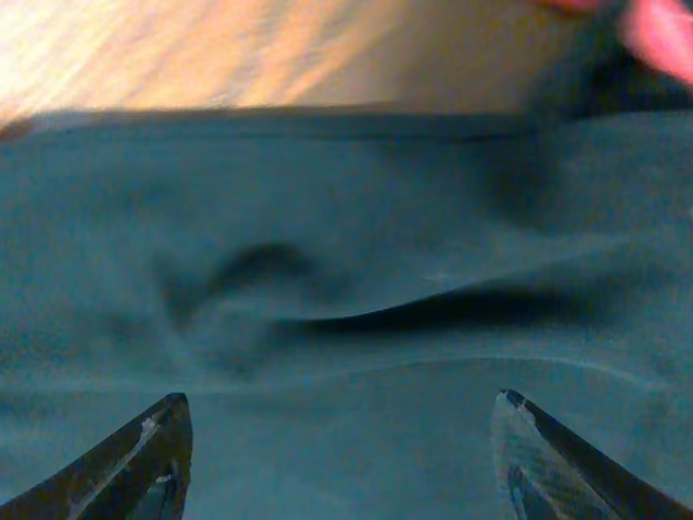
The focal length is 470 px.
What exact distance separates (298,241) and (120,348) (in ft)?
0.386

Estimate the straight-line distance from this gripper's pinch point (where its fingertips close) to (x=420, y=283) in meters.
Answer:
0.097

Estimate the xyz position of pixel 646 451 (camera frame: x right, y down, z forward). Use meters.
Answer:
(0.108, 0.069, 0.169)

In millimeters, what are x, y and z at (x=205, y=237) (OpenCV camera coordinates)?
(-64, -10, 213)

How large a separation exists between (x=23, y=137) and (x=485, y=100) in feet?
0.756

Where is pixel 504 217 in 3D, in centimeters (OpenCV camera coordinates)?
(5.6, -1.5, 16.8)

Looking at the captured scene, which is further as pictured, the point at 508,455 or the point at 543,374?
the point at 543,374

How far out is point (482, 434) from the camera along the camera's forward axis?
0.188m

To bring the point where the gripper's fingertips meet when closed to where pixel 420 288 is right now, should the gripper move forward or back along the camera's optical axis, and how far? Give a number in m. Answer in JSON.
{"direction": "forward", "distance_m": 0.089}

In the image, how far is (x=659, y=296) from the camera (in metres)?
0.159

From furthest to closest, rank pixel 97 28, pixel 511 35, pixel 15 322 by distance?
pixel 15 322
pixel 97 28
pixel 511 35

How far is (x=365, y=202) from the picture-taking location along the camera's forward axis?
18.6 cm

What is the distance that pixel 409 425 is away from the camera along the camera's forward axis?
0.198 m

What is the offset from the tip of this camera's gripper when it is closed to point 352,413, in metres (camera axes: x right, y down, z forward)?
(0.004, 0.033, 0.110)

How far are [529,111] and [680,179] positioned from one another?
5.2 centimetres

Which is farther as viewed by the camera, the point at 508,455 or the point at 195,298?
the point at 195,298

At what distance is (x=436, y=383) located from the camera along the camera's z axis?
0.628ft

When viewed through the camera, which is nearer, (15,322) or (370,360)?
(370,360)

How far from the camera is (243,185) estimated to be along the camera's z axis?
20.3 cm

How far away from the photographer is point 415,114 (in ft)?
0.577

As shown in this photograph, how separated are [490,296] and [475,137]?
0.059 m

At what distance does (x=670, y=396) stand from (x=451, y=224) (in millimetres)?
96

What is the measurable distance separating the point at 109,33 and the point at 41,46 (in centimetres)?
4.6

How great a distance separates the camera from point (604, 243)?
16.1 cm

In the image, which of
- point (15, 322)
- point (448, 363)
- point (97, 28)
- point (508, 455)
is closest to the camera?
point (508, 455)

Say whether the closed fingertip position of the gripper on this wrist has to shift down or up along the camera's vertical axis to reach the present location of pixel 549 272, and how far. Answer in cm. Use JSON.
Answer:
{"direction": "up", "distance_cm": 3.0}

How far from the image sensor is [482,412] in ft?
0.614
